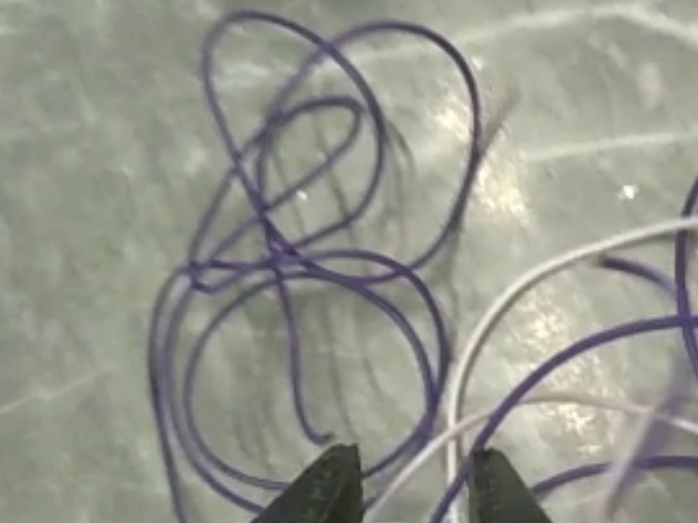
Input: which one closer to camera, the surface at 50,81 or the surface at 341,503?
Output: the surface at 341,503
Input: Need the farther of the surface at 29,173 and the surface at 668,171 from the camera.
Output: the surface at 29,173
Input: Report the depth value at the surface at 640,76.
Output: 8.4 in
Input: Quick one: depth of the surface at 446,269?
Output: 9.0 in
